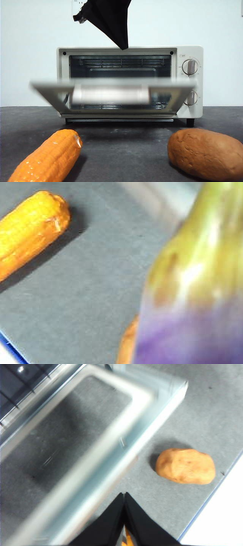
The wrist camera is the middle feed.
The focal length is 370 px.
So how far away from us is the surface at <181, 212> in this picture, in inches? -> 16.3 in from the camera.
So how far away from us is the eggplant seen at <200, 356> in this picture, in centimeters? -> Approximately 8.8 cm.
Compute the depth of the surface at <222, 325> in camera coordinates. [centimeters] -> 8.9 cm, roughly.
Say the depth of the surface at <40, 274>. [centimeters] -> Estimated at 40.3 cm.
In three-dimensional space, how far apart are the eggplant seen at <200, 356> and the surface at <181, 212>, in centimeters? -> About 34.0 cm.
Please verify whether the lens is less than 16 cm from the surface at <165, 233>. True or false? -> False.
